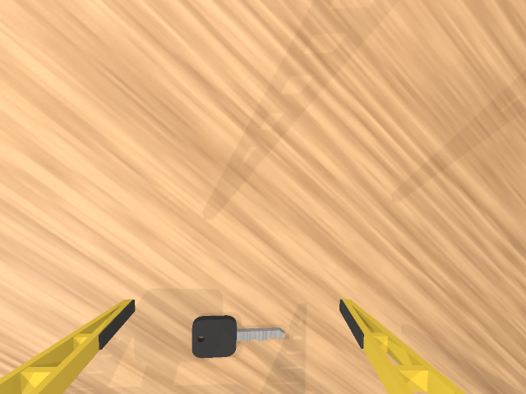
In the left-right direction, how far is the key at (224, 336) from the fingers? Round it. Left by 0.01 metres
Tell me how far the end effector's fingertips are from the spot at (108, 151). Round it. Roughly 0.09 metres
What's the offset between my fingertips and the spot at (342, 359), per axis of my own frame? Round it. Right by 0.06 metres, down by 0.06 metres and forward by 0.06 metres
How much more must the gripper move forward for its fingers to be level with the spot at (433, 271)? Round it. Roughly 0.06 metres
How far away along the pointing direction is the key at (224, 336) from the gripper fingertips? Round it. Roughly 0.05 metres
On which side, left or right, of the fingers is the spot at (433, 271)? Right
